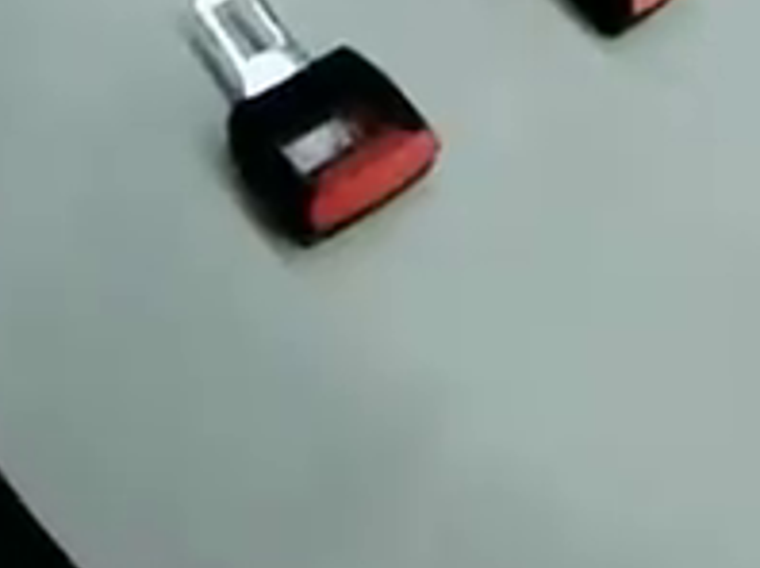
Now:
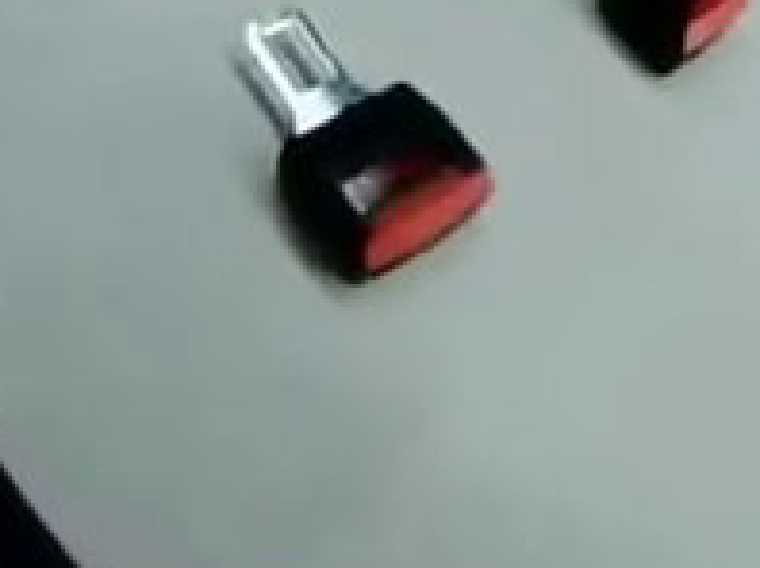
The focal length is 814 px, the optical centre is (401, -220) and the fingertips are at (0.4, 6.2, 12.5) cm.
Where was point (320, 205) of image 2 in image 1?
[265, 166]
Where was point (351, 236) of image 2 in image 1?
[296, 196]
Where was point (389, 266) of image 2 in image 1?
[337, 228]
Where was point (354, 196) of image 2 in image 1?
[297, 156]
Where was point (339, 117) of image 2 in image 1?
[287, 81]
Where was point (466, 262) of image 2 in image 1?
[415, 224]
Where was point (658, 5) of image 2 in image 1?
out of view
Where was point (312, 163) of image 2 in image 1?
[262, 128]
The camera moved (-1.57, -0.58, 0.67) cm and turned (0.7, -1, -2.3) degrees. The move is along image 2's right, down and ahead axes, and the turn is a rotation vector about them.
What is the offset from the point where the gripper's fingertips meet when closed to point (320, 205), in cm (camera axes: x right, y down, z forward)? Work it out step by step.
Same point in image 1: (265, 166)
Lens distortion: too large to triangulate
Estimated depth ≈ 19.9 cm
Right of the camera ≈ -2.2 cm
Down from the camera ≈ 11.6 cm
Offset = (right, down, depth) - fingertips = (-2.2, 11.6, 19.9) - (0.4, 6.2, 12.5) = (-2.6, 5.4, 7.4) cm
Between the fingers? no
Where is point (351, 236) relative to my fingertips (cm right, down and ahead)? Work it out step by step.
Same point in image 1: (296, 196)
Lens distortion: too large to triangulate
Estimated depth ≈ 19.1 cm
Right of the camera ≈ -1.3 cm
Down from the camera ≈ 12.1 cm
Offset = (right, down, depth) - fingertips = (-1.3, 12.1, 19.1) - (0.4, 6.2, 12.5) = (-1.7, 5.9, 6.6) cm
Between the fingers? no
